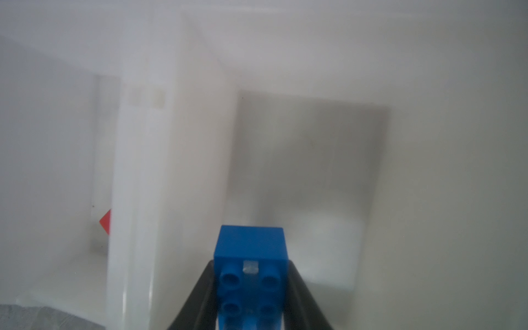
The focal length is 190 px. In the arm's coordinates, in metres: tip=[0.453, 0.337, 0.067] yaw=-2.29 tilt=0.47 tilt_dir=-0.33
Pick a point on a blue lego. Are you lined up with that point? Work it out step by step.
Blue lego: at (250, 251)
Spot straight below the gripper: (249, 270)
Gap right in the image ~ 0.003 m
Gap up in the image ~ 0.017 m
Image right, in the arm's axes = (cos(yaw), sin(yaw)) = (cos(-2.29), sin(-2.29)) = (-0.659, -0.752)
Image up, in the arm's axes = (-sin(yaw), cos(yaw)) = (0.752, -0.659)
Move = gap right * image right + gap up * image up = 0.003 * (-0.659, -0.752) + 0.017 * (0.752, -0.659) = (0.011, -0.013) m
Target = tip + move = (0.453, 0.337) + (0.011, -0.013) = (0.464, 0.324) m
Distance to move = sqrt(0.011**2 + (-0.013)**2) = 0.017 m
Lined up (within 0.02 m)? 0.017 < 0.02, so yes
